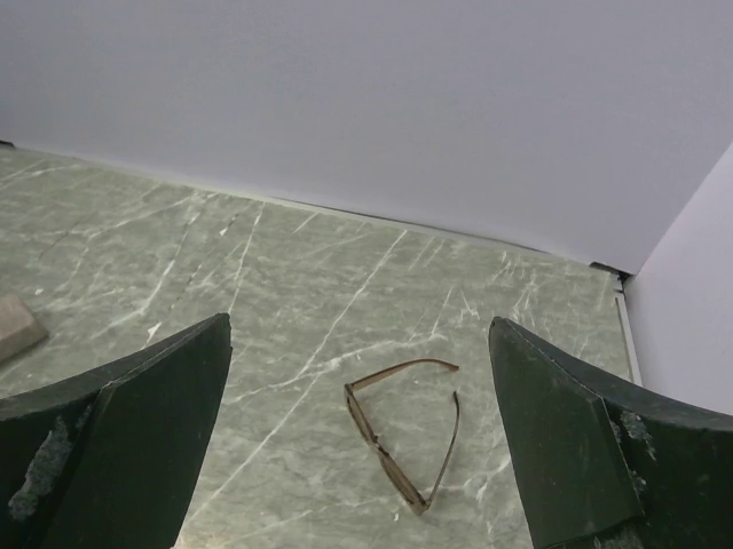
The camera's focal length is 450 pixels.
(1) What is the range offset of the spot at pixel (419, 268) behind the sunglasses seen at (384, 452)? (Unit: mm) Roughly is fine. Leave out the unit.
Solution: 228
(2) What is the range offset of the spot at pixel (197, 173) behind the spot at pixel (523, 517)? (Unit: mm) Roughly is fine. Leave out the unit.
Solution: 334
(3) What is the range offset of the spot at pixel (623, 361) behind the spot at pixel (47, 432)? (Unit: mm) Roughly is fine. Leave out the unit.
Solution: 519
